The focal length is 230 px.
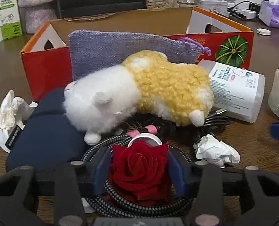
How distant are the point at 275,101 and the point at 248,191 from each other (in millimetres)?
200

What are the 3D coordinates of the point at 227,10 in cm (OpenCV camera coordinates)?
(32.7, -37.4, 75.6)

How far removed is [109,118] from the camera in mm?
196

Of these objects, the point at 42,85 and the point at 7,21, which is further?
the point at 7,21

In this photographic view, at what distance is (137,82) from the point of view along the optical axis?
0.687 feet

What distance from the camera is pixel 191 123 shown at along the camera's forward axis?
0.200m

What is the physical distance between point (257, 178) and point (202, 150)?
9.4 cm

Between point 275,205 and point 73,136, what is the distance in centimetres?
16.9

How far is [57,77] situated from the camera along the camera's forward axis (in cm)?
27.7

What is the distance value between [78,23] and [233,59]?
32.0cm

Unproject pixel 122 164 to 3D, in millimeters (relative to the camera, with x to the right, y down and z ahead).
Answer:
(-12, 36, 161)

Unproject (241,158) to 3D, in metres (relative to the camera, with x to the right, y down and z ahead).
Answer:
(0.094, 0.044, 0.199)

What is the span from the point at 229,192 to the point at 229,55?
0.869ft

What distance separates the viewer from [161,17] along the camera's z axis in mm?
481

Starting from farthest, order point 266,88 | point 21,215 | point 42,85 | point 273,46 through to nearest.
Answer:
1. point 273,46
2. point 266,88
3. point 42,85
4. point 21,215

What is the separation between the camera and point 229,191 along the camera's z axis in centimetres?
9.6

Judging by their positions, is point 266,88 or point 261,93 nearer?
point 261,93

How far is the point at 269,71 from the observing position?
0.355 meters

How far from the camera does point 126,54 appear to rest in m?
0.242

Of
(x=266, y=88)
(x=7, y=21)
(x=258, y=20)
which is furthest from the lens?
(x=258, y=20)

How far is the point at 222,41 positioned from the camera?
0.299 m

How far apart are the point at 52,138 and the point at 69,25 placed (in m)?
0.339

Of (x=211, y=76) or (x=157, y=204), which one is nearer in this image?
(x=157, y=204)
